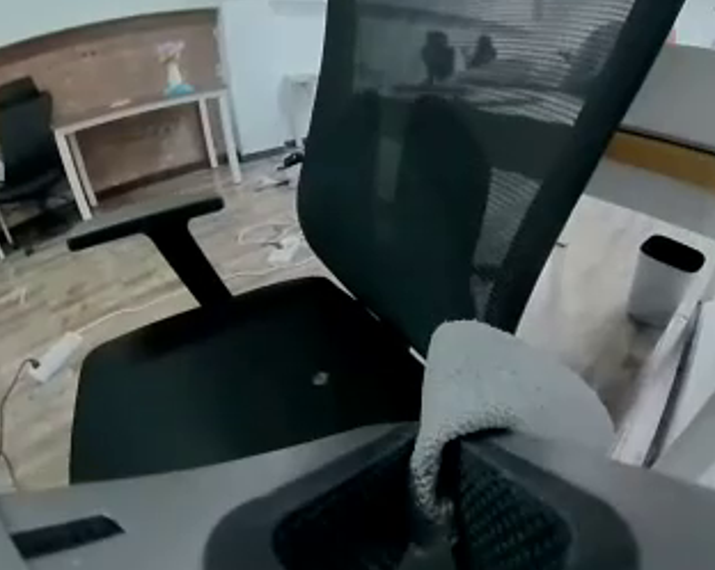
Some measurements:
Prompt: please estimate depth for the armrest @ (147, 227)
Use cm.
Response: around 50.2 cm

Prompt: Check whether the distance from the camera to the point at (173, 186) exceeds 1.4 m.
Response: yes

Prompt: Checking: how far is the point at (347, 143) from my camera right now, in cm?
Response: around 41.7 cm

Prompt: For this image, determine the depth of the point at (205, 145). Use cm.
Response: around 303.2 cm

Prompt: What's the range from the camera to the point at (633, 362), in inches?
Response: around 34.1 in

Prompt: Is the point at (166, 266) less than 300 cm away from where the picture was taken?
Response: yes

